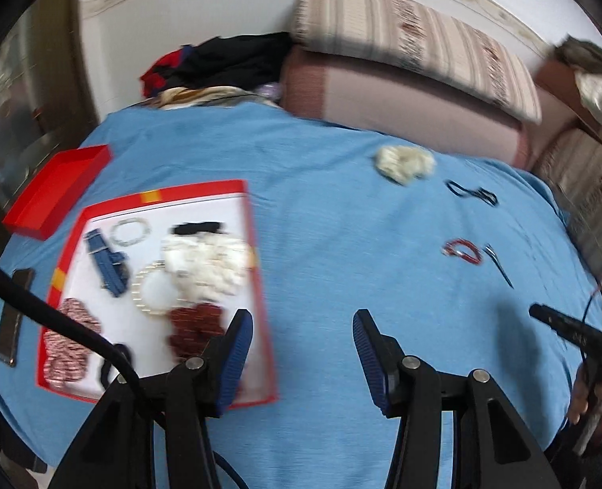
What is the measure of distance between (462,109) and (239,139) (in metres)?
0.56

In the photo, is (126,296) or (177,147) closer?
(126,296)

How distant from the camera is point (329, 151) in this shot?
0.42 metres

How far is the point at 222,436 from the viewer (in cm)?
14.9

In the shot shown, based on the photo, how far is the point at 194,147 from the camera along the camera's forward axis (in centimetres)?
39.2

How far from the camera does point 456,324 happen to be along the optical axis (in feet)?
0.76

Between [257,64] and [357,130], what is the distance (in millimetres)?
330

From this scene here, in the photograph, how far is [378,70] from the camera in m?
0.45

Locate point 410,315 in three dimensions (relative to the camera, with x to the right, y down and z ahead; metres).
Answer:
(0.117, 0.076, 0.237)

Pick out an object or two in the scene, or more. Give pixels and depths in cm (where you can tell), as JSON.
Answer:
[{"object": "cream scrunchie", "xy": [404, 164], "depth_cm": 37.8}, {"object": "black cord", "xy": [471, 192]}, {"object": "pearl bracelet", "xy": [146, 292]}, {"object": "blue strap", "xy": [108, 264], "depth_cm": 18.9}, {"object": "blue cloth", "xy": [346, 232], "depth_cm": 30.2}, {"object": "red bracelet", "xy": [461, 252]}]

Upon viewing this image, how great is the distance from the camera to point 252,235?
263 mm

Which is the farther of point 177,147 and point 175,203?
point 177,147

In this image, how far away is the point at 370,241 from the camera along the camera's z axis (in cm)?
29.6

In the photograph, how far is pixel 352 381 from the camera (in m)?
0.19

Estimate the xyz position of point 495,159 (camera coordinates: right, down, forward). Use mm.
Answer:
(585, -263, 532)

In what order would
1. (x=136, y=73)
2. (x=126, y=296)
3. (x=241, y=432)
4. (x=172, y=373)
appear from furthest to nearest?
(x=136, y=73), (x=126, y=296), (x=241, y=432), (x=172, y=373)

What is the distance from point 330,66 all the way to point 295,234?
1.468ft
